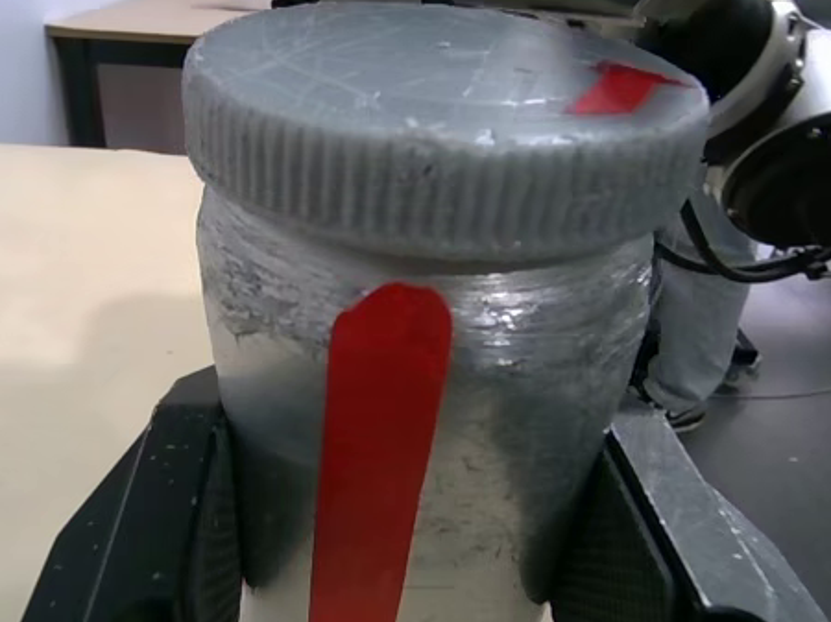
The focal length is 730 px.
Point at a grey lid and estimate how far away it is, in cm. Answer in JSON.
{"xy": [399, 130], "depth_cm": 5.5}
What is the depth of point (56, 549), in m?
0.06
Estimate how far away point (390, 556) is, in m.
0.07
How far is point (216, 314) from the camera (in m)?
0.07
